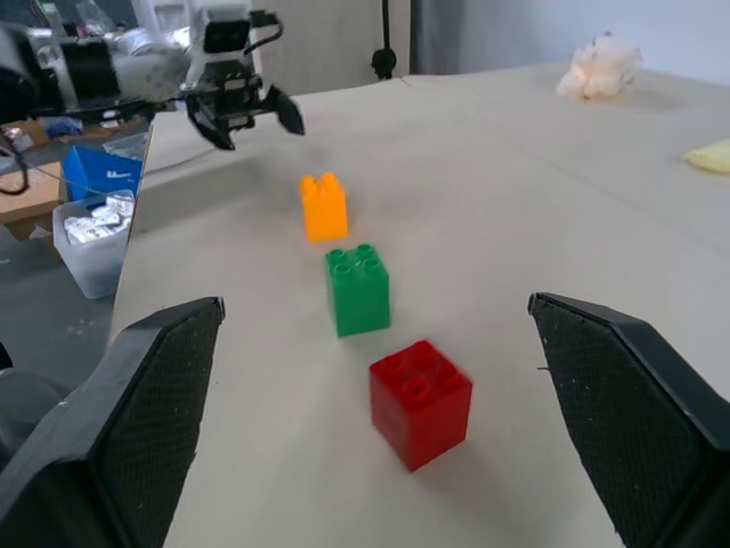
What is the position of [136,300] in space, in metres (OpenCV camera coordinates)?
(-0.146, 0.019, 0.297)

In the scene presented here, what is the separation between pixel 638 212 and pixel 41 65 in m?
0.490

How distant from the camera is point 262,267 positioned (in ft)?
1.047

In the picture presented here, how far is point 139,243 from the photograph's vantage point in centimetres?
35.9

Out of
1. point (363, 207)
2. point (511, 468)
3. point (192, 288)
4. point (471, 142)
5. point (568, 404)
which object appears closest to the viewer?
point (568, 404)

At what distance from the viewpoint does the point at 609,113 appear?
562 millimetres

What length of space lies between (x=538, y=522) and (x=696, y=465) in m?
0.127

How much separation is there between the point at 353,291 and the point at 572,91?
56.7 centimetres

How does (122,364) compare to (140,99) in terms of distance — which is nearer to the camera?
(122,364)

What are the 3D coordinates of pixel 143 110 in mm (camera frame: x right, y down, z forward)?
(-200, -152, 420)

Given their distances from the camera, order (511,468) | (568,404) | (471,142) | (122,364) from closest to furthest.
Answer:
(122,364) → (568,404) → (511,468) → (471,142)

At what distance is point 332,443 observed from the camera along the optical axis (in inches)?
7.77

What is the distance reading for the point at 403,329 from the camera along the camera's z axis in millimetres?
255

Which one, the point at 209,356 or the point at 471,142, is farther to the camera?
the point at 471,142

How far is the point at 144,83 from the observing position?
404mm

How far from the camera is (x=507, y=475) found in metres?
0.179

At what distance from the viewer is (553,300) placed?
0.312ft

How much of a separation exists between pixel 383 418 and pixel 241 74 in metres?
0.342

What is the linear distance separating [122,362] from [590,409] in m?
0.079

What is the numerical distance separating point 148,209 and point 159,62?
5.22 inches

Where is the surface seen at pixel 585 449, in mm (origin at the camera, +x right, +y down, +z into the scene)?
(42, 32, 81)

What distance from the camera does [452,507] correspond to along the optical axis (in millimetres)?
170

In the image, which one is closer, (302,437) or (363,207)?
(302,437)
